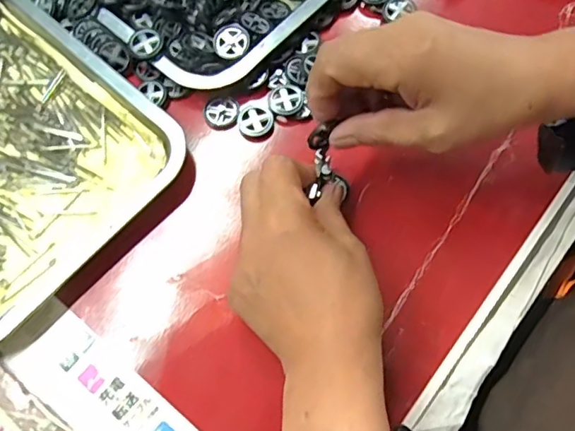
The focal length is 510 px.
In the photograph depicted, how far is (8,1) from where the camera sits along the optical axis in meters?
0.427

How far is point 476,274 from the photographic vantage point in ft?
1.128

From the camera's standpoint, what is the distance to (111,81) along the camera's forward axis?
39.1cm

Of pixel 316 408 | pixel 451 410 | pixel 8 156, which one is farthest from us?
pixel 8 156

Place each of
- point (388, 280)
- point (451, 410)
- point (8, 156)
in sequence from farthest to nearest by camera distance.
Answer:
point (8, 156) → point (388, 280) → point (451, 410)

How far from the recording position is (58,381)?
0.332 meters

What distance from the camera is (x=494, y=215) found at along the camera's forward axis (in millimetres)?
360

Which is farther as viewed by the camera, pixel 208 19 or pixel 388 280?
pixel 208 19

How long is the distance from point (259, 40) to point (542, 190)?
0.238 meters

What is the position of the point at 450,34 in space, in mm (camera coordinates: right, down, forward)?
(85, -95, 268)

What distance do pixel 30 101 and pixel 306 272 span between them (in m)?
0.279

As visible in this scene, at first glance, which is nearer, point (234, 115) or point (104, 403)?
point (104, 403)

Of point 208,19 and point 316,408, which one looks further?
point 208,19

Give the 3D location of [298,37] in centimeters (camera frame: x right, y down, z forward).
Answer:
(0.9, -14.3, 41.2)

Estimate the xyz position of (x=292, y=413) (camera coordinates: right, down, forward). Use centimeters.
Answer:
(0.2, 10.1, 25.9)

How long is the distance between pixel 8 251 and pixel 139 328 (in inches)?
4.51

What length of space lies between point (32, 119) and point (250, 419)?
278mm

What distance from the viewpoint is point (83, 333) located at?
341mm

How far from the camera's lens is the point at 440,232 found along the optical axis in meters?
0.362

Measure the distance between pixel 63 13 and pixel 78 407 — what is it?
307 mm

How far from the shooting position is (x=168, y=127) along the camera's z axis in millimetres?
375

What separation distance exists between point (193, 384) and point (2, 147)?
9.27 inches

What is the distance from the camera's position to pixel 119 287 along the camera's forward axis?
1.150 feet
